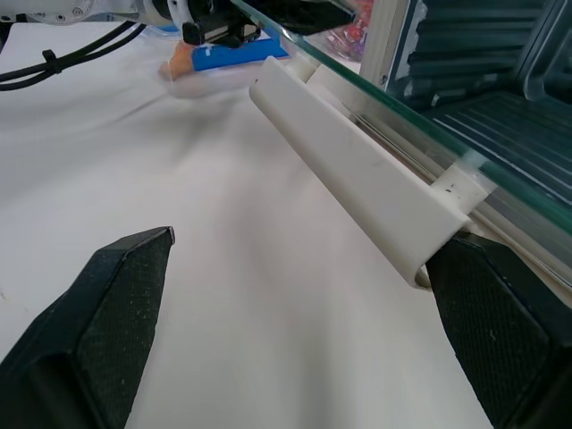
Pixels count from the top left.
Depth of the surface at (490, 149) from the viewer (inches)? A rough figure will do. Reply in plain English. Its depth is about 11 inches.
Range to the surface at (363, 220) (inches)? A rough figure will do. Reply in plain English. The depth is 4 inches.
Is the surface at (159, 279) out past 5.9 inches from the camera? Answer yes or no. No
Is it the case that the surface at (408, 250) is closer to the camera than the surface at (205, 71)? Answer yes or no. Yes
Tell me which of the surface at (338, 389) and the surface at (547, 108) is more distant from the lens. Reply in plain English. The surface at (547, 108).
